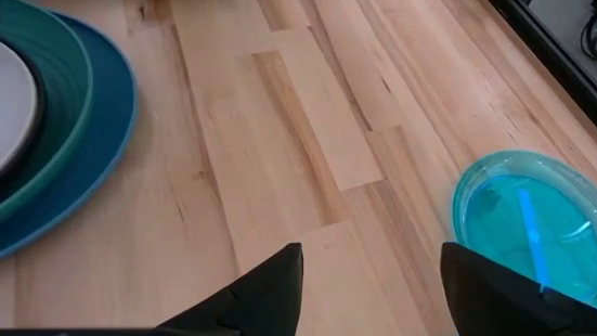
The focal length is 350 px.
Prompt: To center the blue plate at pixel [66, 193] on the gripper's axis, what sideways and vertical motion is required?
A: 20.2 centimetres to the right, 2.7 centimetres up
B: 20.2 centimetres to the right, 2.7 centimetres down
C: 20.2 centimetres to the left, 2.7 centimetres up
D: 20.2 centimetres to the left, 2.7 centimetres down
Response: D

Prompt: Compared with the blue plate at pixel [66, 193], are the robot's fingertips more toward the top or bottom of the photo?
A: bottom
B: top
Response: A

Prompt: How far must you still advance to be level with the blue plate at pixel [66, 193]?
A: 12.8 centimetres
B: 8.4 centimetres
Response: A

